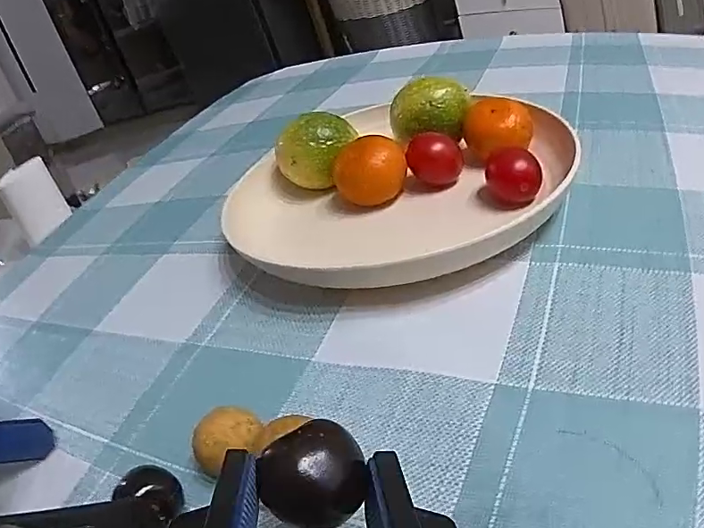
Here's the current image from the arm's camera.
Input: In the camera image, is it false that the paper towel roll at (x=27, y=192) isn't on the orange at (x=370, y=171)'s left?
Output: yes
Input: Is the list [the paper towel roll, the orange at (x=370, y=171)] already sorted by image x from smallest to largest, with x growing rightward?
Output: yes
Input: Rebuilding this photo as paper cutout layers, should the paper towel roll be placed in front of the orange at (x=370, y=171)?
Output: no
